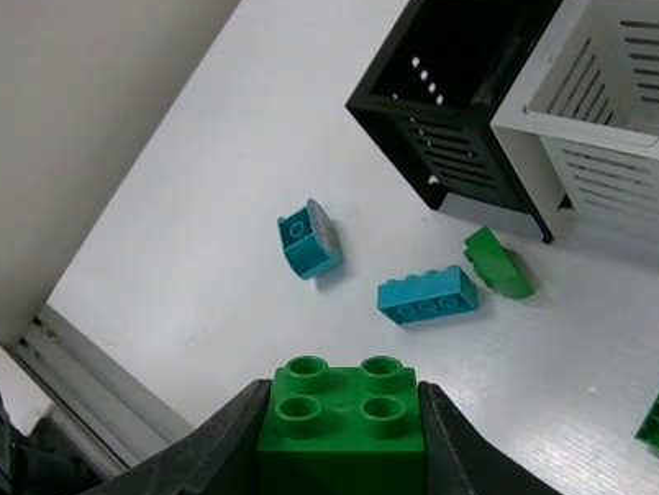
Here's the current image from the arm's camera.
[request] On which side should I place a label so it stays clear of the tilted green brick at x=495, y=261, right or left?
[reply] left
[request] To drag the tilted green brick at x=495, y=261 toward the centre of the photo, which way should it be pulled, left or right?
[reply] left
